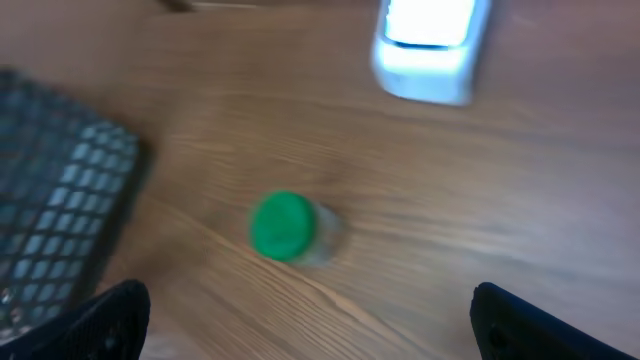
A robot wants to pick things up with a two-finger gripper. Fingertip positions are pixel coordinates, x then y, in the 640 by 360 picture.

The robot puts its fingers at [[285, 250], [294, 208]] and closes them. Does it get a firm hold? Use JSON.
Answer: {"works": false, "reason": "too_narrow"}

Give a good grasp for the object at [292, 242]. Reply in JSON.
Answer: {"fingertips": [[283, 271], [309, 190]]}

